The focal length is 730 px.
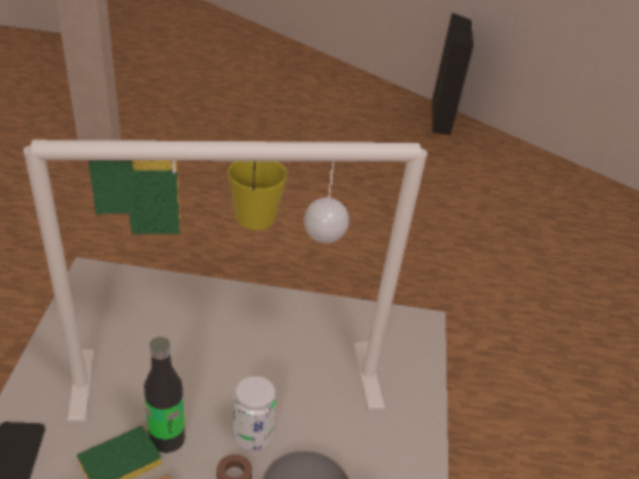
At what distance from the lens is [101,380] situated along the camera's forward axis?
4.148 ft

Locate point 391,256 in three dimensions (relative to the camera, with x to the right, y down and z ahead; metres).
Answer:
(0.112, 0.028, 1.145)

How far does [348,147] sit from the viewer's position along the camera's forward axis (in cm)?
101.4

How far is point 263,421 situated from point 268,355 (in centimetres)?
23.1

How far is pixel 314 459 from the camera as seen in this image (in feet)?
3.769

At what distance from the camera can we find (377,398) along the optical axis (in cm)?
128.3

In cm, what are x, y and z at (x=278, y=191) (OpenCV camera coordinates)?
(-6.0, -6.8, 106.7)

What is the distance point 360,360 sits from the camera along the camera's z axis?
135.1 cm

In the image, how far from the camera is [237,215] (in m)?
1.099

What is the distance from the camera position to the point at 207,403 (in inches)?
49.18

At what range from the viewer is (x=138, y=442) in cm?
114.2

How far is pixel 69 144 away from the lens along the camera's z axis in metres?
0.954

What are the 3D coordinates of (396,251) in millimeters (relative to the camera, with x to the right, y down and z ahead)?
(118, 20, 1136)
